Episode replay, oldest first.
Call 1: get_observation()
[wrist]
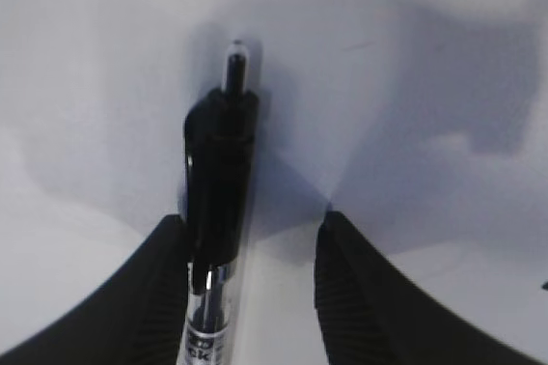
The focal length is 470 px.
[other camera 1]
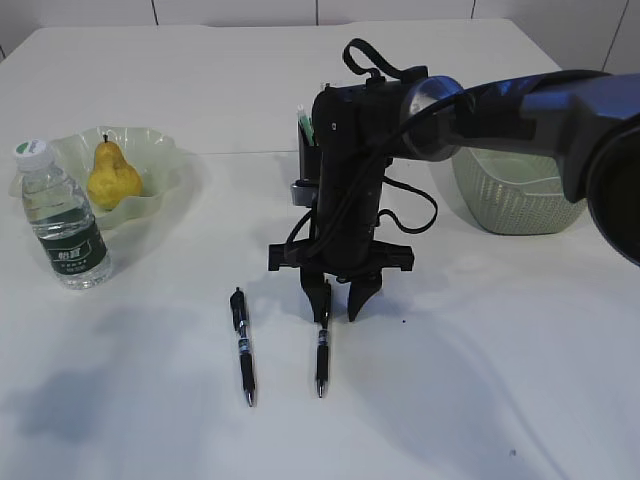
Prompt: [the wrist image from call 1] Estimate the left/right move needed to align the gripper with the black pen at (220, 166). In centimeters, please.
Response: 0.6 cm to the left

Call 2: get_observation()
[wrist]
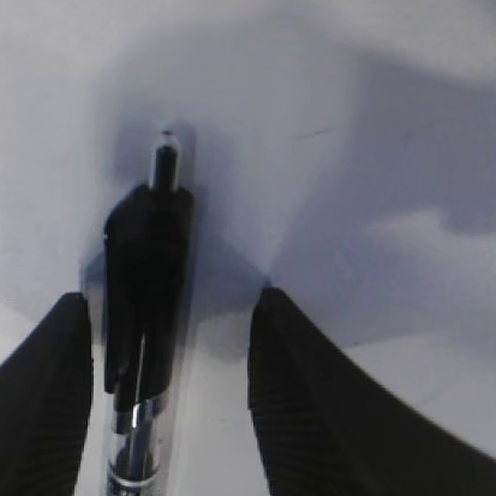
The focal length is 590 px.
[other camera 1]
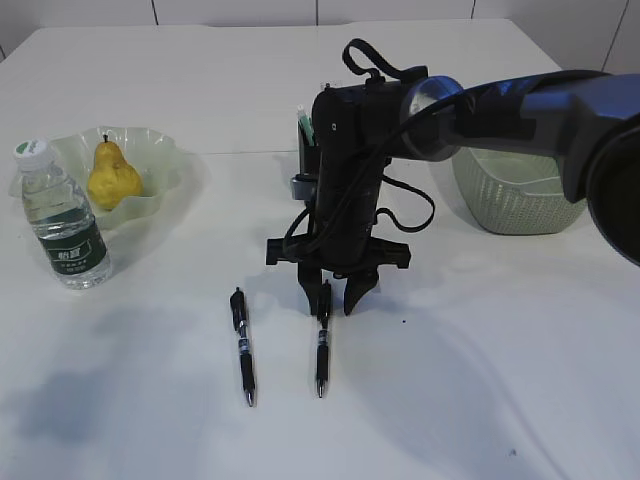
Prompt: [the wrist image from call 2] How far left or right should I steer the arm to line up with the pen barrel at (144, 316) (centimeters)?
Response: 0.4 cm to the left

